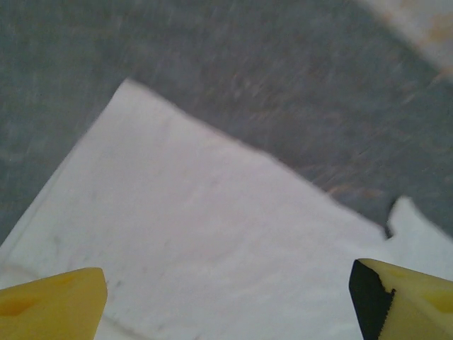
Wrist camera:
Q1. fingertips—the t-shirt at [198, 241] distance? Roughly is fine.
A1. 0.22 meters

